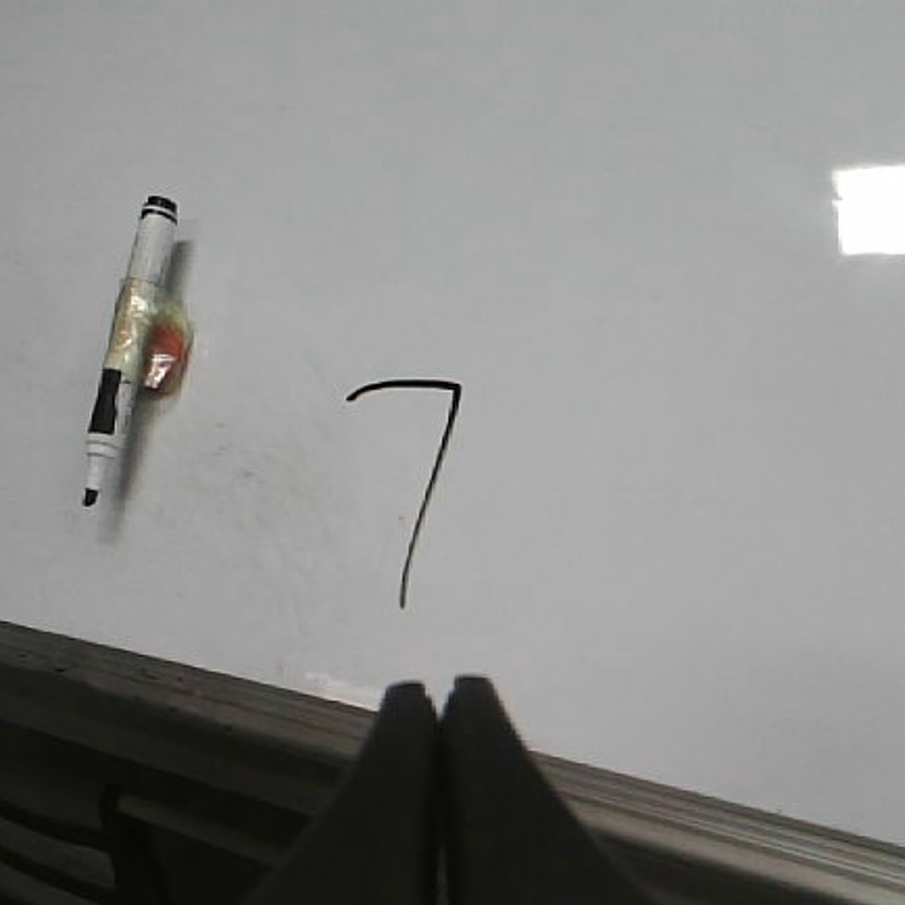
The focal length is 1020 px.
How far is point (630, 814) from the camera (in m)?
0.301
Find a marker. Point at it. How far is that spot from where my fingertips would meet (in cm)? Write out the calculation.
Where the fingertips would meet: pixel (445, 756), depth ~ 11.7 cm
Marker: pixel (124, 365), depth ~ 42.7 cm
Forward = object depth - fingertip depth = 42.7 - 11.7 = 31.0 cm
Right of the fingertips ~ -13.2 cm
Down from the fingertips ~ -7.9 cm
Straight-line distance = sqrt(forward**2 + right**2 + down**2) = sqrt(31.0**2 + (-13.2)**2 + (-7.9)**2) = 34.6 cm
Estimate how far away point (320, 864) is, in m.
0.077
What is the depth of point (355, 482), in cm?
38.3
